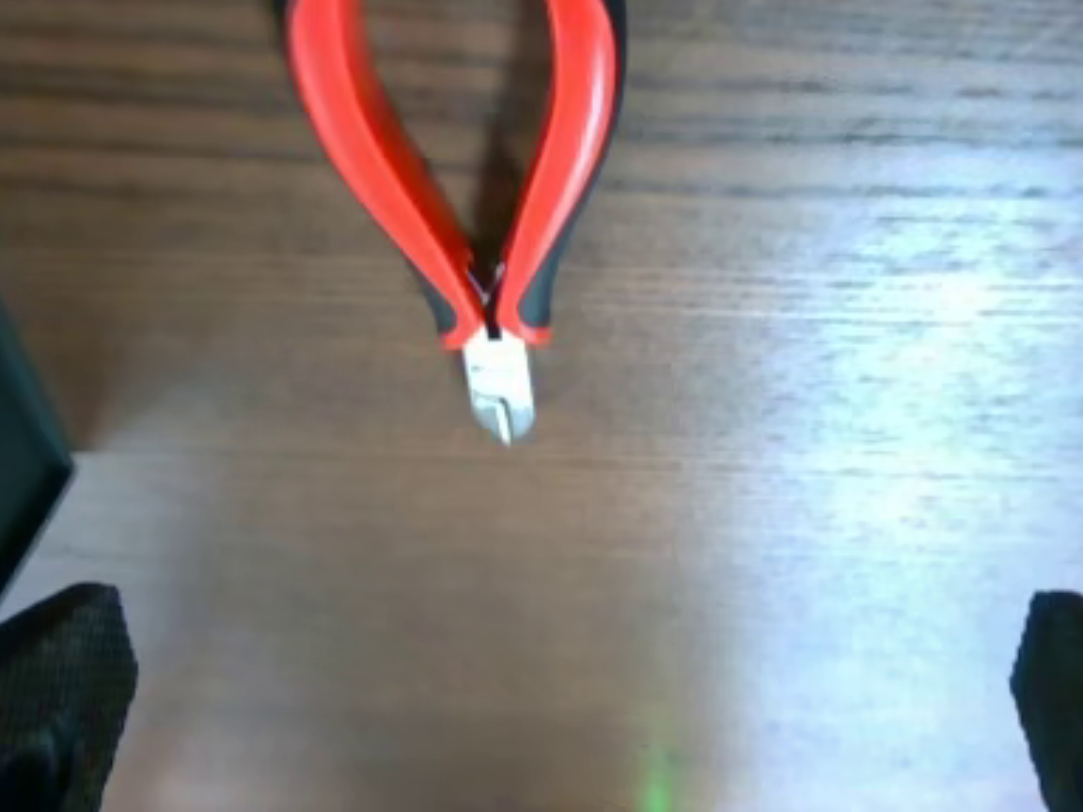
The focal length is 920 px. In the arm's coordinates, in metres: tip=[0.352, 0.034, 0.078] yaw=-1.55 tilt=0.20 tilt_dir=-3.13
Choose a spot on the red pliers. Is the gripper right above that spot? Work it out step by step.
Red pliers: at (489, 308)
Going straight down, the gripper lands at: (576, 239)
Gap right in the image ≈ -0.016 m
Gap up in the image ≈ -0.016 m
Image right, in the arm's axes = (cos(yaw), sin(yaw)) = (cos(-1.55), sin(-1.55)) = (0.021, -1.000)
Image up, in the arm's axes = (-sin(yaw), cos(yaw)) = (1.000, 0.021)
Move = gap right * image right + gap up * image up = -0.016 * (0.021, -1.000) + (-0.016) * (1.000, 0.021) = (-0.016, 0.016) m
New position = tip + move = (0.352, 0.034) + (-0.016, 0.016) = (0.336, 0.050) m
Distance to move = sqrt((-0.016)^2 + 0.016^2) = 0.023 m
Lined up (within 0.02 m)? 0.023 >= 0.02, so no
